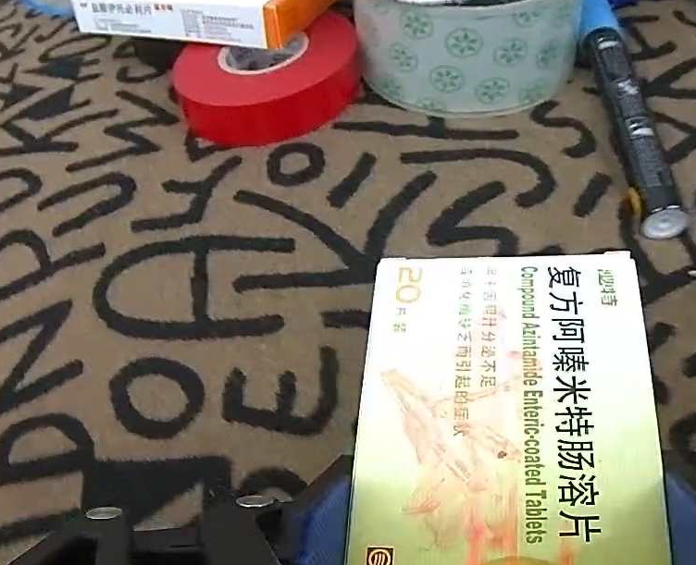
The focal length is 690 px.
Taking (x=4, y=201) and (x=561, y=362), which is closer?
(x=561, y=362)

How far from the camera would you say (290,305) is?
203mm

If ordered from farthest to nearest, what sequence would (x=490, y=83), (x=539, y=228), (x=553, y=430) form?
1. (x=490, y=83)
2. (x=539, y=228)
3. (x=553, y=430)

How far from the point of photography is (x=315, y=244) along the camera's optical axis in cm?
21.6

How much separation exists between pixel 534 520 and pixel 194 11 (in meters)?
0.225

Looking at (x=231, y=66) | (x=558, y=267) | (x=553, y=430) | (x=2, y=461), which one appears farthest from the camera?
(x=231, y=66)

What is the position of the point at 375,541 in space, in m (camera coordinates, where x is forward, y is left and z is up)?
(0.125, -0.004, -0.049)

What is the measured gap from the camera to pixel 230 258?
216 mm

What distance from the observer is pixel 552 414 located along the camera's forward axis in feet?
0.436

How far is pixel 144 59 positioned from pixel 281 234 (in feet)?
0.470

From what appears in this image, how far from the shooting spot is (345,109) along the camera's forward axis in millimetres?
256

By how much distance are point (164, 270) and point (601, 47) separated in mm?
177

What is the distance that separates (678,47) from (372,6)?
133mm

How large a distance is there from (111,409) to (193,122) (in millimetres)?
115

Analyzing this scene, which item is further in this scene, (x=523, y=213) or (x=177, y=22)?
(x=177, y=22)

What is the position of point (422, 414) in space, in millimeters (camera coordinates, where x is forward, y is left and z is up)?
(139, -15, -27)

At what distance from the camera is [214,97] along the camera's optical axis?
241mm

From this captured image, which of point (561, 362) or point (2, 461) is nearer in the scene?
point (561, 362)

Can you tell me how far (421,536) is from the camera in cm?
12.4

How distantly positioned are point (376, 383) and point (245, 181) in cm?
11.4

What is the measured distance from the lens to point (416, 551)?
4.80 inches

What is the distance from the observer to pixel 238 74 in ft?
0.815

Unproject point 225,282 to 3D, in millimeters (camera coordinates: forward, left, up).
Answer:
(211, 38, 0)
